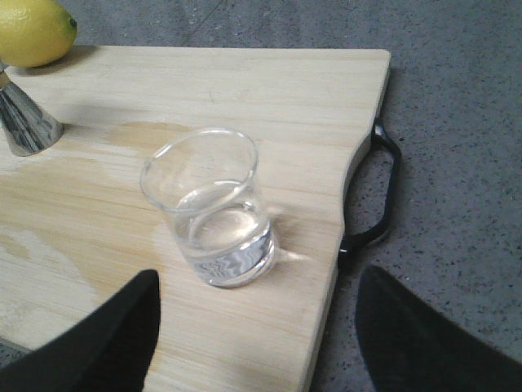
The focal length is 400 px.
The lateral move that lines the hand up with the lemon is 20 centimeters left.
Seen from the hand camera, aiming at the lemon calls for a shift up.
Aligning the TCP with the cup at [238, 234] requires a shift to the left.
Relative to the gripper, the jigger is on the left.
In this image, the depth of the lemon is roughly 36 centimeters.
The remaining forward travel before the fingers are even with the cup at [238, 234] is 6 centimeters.
